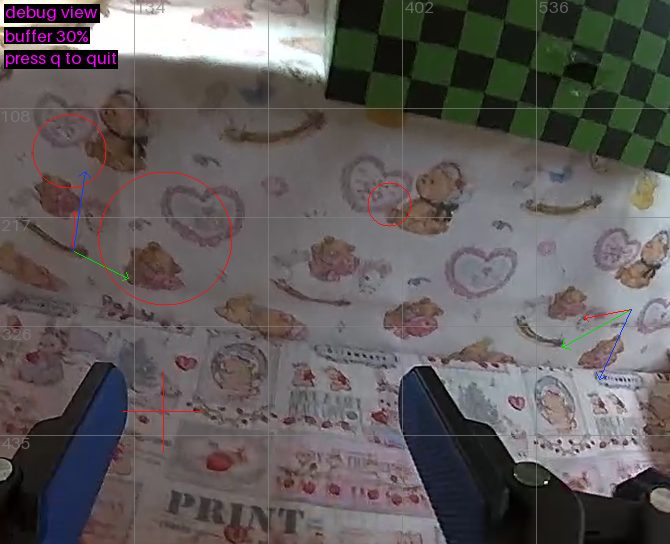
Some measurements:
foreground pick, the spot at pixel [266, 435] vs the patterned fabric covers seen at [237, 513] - The patterned fabric covers seen at [237, 513]
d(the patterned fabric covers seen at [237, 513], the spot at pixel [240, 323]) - 102 millimetres
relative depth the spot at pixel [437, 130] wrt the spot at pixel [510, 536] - 116 millimetres
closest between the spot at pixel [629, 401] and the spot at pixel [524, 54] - The spot at pixel [524, 54]
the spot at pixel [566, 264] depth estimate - 232 millimetres
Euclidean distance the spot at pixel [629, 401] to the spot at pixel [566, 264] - 114 millimetres
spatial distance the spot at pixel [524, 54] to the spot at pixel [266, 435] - 182 millimetres
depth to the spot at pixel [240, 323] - 252 millimetres
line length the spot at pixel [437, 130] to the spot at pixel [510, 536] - 151 millimetres
